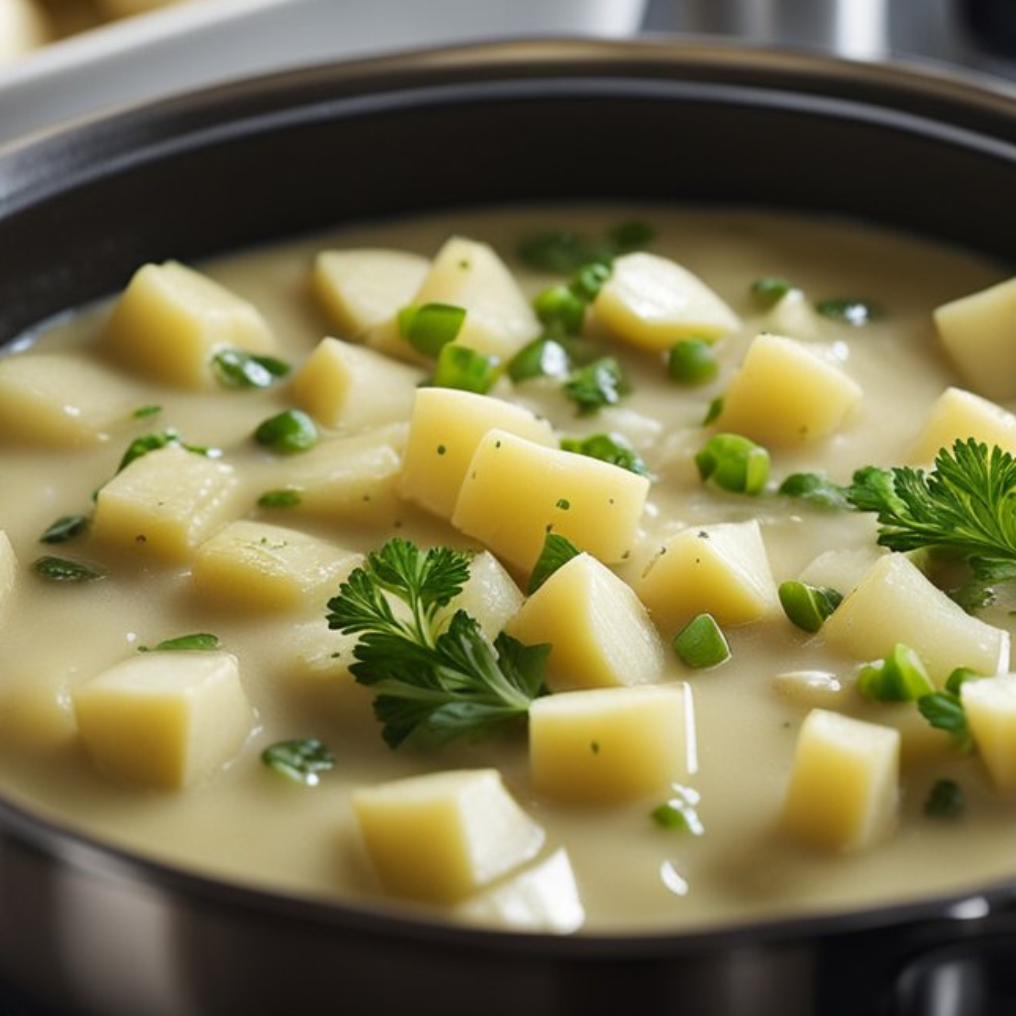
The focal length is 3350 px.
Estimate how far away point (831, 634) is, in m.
0.525
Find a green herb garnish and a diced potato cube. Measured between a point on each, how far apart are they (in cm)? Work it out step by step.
Green herb garnish: pixel (431, 647), depth ≈ 50.8 cm
Diced potato cube: pixel (444, 832), depth ≈ 46.9 cm
Gap in the image plane ≈ 2.3 cm
Depth gap = 50.8 - 46.9 = 3.9 cm
Total distance = √(gap in the image plane² + depth gap²) = √(2.3² + 3.9²) = 4.5 cm
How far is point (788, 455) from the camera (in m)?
0.578
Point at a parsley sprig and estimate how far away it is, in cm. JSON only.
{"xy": [968, 508], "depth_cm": 53.5}
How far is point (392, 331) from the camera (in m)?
0.613
